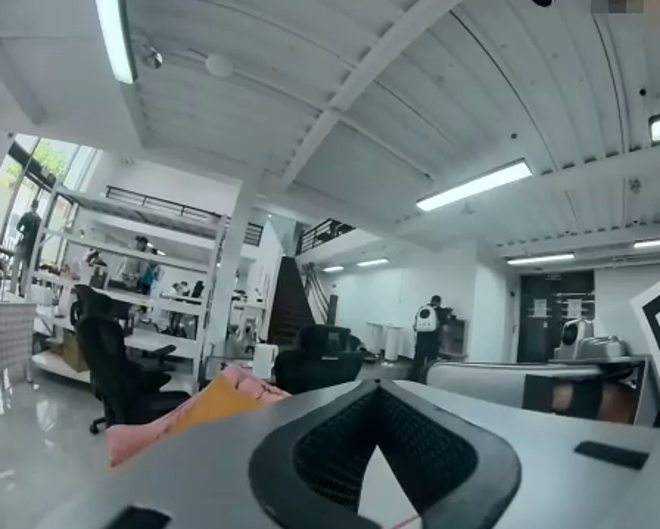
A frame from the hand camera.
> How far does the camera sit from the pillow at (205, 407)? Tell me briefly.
Looks like 2.6 feet.
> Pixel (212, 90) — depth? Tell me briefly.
Its depth is about 5.4 feet.
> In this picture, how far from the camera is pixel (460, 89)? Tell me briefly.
It's about 3.9 feet away.
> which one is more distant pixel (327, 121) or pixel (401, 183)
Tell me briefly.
My answer is pixel (401, 183).
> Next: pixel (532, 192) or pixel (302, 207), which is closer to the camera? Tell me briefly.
I'd say pixel (532, 192).
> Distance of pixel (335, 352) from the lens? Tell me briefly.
Close to 3.6 feet.
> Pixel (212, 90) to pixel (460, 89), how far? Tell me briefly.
6.7 feet
